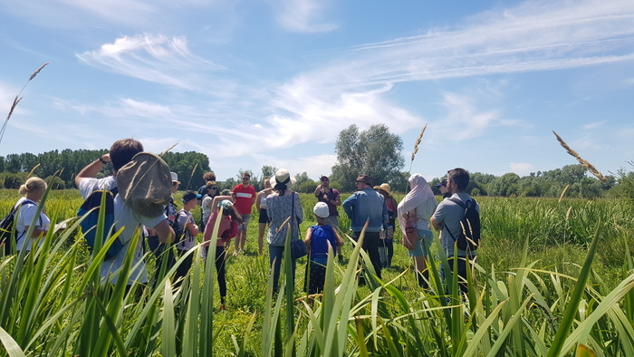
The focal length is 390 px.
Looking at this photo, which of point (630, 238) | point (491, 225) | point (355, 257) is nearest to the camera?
point (355, 257)

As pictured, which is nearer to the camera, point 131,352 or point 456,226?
point 131,352

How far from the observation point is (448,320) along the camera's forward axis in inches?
56.6

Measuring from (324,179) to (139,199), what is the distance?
7286mm

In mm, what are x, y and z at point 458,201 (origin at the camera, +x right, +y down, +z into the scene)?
(1616, 263, 4477)

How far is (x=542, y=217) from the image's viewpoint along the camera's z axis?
11023 mm

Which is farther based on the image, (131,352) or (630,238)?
(630,238)

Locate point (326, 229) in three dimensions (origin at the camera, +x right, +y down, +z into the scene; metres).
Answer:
(0.13, 0.67, 5.18)

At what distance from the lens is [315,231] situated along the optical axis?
5117 millimetres

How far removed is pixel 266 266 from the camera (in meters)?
6.42

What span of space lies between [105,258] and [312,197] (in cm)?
3006

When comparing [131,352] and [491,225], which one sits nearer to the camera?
[131,352]

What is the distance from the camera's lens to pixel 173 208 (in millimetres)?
5020

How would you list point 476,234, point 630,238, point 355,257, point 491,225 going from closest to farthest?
point 355,257, point 476,234, point 630,238, point 491,225

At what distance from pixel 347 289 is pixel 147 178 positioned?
4.81ft

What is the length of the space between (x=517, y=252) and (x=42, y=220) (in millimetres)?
5735

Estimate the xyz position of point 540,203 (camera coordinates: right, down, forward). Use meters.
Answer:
(8.21, 0.92, 14.43)

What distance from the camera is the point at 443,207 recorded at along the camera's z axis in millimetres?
4457

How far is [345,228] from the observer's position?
1362 centimetres

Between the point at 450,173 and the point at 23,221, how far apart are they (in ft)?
15.4

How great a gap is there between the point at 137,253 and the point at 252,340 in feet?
3.31

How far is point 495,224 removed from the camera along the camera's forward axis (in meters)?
10.9

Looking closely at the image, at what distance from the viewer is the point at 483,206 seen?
15.6 metres
